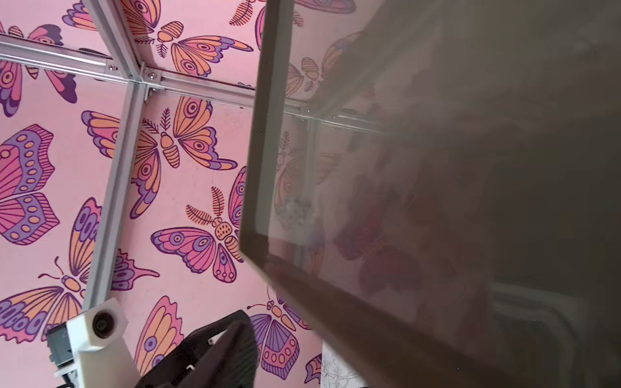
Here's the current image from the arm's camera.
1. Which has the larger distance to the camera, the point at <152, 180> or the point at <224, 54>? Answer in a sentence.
Of the point at <152, 180> and the point at <224, 54>, the one with the larger depth is the point at <152, 180>.
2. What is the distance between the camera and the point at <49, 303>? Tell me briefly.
The depth of the point at <49, 303> is 61.9 centimetres.
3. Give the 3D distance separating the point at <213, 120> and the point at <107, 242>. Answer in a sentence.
The segment joining the point at <213, 120> and the point at <107, 242> has a length of 27.5 centimetres.
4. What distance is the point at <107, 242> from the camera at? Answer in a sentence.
The distance from the camera to the point at <107, 242> is 62.2 centimetres.
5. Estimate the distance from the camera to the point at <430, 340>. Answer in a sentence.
Seen from the camera, the point at <430, 340> lies at a depth of 10.8 centimetres.
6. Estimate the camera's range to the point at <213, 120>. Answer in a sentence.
Looking through the camera, the point at <213, 120> is about 70.4 centimetres away.
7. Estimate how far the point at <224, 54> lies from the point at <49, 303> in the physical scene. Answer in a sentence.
From the point at <49, 303> to the point at <224, 54> it is 48.2 centimetres.
